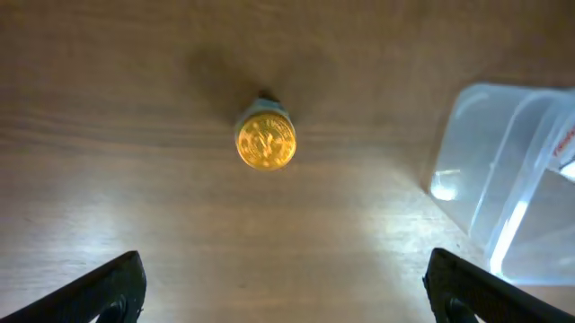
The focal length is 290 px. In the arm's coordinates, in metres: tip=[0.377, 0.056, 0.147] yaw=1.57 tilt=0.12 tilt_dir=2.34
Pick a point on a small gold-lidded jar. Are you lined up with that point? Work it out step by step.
Small gold-lidded jar: pixel (264, 128)
Spot straight below the gripper: (273, 153)
Offset right in the image: about -0.006 m
Offset up in the image: about 0.017 m
Image right, in the arm's axes = (cos(yaw), sin(yaw)) = (cos(1.57), sin(1.57)) = (0.001, 1.000)
Image up, in the arm's axes = (-sin(yaw), cos(yaw)) = (-1.000, 0.001)
Move = offset right * image right + offset up * image up = -0.006 * (0.001, 1.000) + 0.017 * (-1.000, 0.001) = (-0.017, -0.006) m
New position = tip + move = (0.377, 0.056) + (-0.017, -0.006) = (0.360, 0.050) m
Distance to move = sqrt((-0.017)^2 + (-0.006)^2) = 0.018 m
Lined up (within 0.02 m)? 0.018 < 0.02, so yes
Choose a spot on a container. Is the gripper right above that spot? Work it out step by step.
Container: pixel (501, 188)
Spot straight below the gripper: (273, 153)
Offset right in the image: about 0.140 m
Offset up in the image: about -0.014 m
Image right, in the arm's axes = (cos(yaw), sin(yaw)) = (cos(1.57), sin(1.57)) = (0.001, 1.000)
Image up, in the arm's axes = (-sin(yaw), cos(yaw)) = (-1.000, 0.001)
Move = offset right * image right + offset up * image up = 0.140 * (0.001, 1.000) + (-0.014) * (-1.000, 0.001) = (0.014, 0.140) m
New position = tip + move = (0.377, 0.056) + (0.014, 0.140) = (0.391, 0.196) m
Distance to move = sqrt(0.014^2 + 0.140^2) = 0.141 m
Lined up (within 0.02 m)? 0.141 >= 0.02, so no
